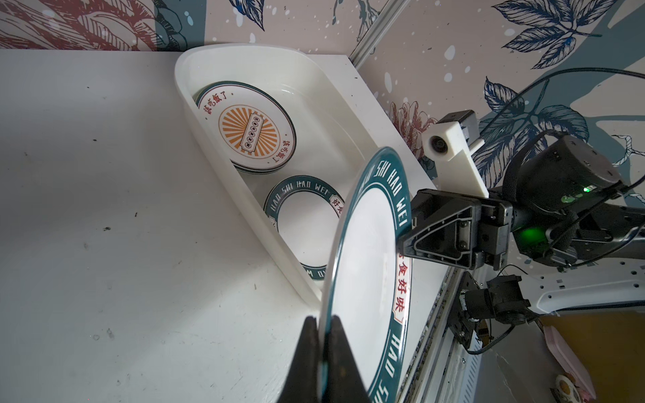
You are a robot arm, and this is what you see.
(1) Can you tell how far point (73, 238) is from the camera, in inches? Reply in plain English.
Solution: The camera is 9.8 in from point (73, 238).
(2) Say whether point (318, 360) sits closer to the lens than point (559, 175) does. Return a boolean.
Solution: true
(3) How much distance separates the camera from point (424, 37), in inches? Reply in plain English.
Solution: It's roughly 27.2 in from the lens.
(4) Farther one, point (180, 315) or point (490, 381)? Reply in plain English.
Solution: That would be point (490, 381).
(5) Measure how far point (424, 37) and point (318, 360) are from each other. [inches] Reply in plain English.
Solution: About 34.0 in.
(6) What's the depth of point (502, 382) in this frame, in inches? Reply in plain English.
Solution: I'd estimate 22.1 in.
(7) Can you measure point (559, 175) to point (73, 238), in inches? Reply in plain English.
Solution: 20.1 in
